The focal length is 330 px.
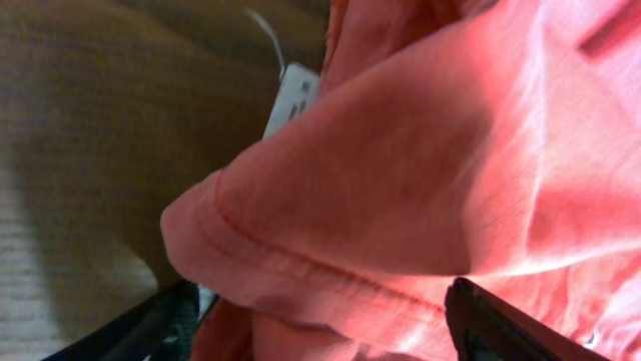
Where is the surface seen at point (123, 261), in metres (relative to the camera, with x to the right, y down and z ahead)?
(-0.056, 0.022, 0.090)

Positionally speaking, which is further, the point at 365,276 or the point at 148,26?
the point at 365,276

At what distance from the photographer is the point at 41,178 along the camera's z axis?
8.0 cm

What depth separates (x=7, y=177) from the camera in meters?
0.078

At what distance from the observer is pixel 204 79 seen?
0.090 meters

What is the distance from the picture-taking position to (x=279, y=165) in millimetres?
86

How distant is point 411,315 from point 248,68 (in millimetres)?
98

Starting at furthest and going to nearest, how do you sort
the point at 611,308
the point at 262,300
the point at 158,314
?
1. the point at 611,308
2. the point at 262,300
3. the point at 158,314

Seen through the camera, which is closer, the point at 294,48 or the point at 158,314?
the point at 158,314

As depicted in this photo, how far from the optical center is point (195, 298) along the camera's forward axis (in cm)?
9.4

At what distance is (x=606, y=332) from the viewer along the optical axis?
191 mm

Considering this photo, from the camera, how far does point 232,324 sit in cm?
10.1

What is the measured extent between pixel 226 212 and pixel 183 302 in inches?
1.09

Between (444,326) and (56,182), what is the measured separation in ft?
0.434

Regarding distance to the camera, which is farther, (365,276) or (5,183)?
(365,276)

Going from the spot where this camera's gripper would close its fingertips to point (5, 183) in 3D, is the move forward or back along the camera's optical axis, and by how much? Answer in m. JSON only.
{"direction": "back", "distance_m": 0.018}

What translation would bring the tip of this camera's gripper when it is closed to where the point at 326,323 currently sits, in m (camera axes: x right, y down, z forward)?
(0.002, 0.012, 0.008)

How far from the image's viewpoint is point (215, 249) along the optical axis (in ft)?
0.281

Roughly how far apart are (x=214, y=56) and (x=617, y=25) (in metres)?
0.165

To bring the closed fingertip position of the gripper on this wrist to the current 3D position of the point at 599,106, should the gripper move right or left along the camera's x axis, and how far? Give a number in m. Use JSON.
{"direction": "right", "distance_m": 0.122}

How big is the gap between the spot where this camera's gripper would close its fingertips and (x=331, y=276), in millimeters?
7

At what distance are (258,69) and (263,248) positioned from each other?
0.051m

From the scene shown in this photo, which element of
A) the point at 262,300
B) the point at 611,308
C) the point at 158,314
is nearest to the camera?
the point at 158,314

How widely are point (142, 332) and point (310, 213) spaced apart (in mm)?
48

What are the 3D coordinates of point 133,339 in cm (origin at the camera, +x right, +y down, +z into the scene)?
(-3.8, 3.2, 6.4)

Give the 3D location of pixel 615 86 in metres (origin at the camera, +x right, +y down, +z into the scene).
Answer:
(0.130, -0.042, 0.143)

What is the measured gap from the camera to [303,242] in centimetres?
9.3
